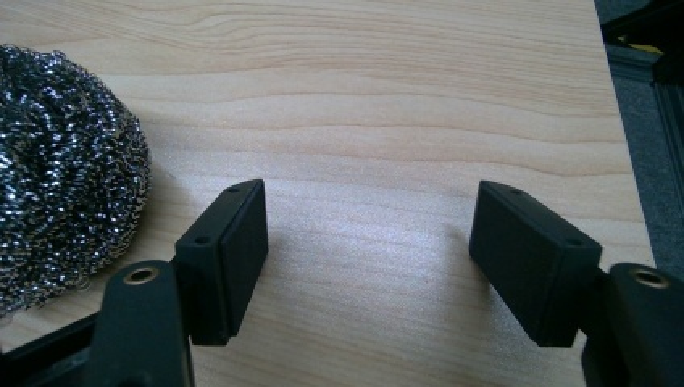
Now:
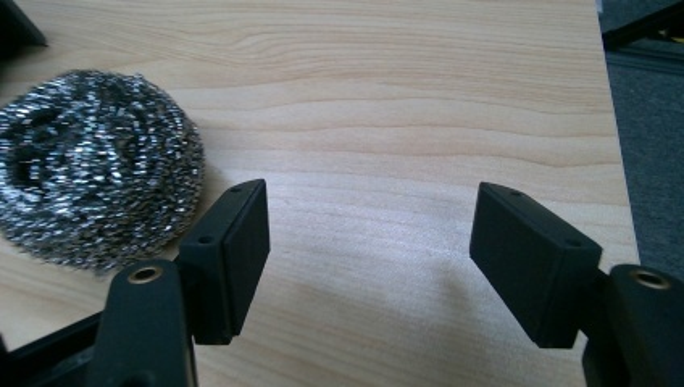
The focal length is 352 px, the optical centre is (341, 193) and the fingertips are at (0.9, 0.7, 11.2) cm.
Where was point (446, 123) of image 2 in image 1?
[440, 124]
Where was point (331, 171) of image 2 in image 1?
[308, 178]
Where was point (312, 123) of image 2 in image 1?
[285, 120]
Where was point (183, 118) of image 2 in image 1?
[118, 111]
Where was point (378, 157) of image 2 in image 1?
[363, 162]
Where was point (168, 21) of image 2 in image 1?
out of view
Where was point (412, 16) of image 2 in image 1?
[398, 2]
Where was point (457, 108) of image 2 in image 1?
[452, 107]
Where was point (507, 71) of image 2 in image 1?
[505, 67]
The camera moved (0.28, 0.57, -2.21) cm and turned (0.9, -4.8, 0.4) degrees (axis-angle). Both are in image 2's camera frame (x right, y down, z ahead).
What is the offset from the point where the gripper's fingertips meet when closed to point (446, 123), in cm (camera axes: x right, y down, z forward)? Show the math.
Same point in image 1: (440, 124)
Lens distortion: small
Without the rotation = (440, 124) rotated by (-0.9, 4.8, -0.4) degrees = (472, 127)
Shift in x = 472 - 446 = 26 px
Pixels from centre = 472 - 341 = 131 px
Depth = (focal length × move right - pixels from centre × move ahead) / shift = (352 × 0.28 - 131 × (-2.21)) / 26 = (98.56 - (-289.51)) / 26 = 388.07 / 26 = 14.9 cm
Right of the camera = (x - centre x) × depth / focal length = (446 - 341) × 14.9 / 352 = 4.4 cm
Down from the camera = (y - centre y) × depth / focal length = (123 - 193) × 14.9 / 352 = -3.0 cm
From the fingertips = (right, down, depth) - fingertips = (4.4, -3.0, 14.9) - (0.9, 0.7, 11.2) = (3.5, -3.7, 3.7) cm
If I closed now, would that point be between the fingertips? no
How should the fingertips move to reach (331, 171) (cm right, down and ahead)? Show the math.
Same point in image 1: (308, 178)
Lens distortion: small
Without the rotation = (308, 178) rotated by (-0.9, 4.8, -0.4) degrees = (338, 184)
Shift in y = 184 - 171 = 13 px
Pixels from centre = 184 - 193 = -9 px
Depth = (focal length × move down - pixels from centre × move ahead) / shift = (352 × 0.57 - (-9) × (-2.21)) / 13 = (200.64 - 19.89) / 13 = 180.75 / 13 = 13.9 cm
Right of the camera = (x - centre x) × depth / focal length = (331 - 341) × 13.9 / 352 = -0.4 cm
Down from the camera = (y - centre y) × depth / focal length = (171 - 193) × 13.9 / 352 = -0.9 cm
From the fingertips = (right, down, depth) - fingertips = (-0.4, -0.9, 13.9) - (0.9, 0.7, 11.2) = (-1.3, -1.6, 2.7) cm
If I closed now, would that point be between the fingertips? no
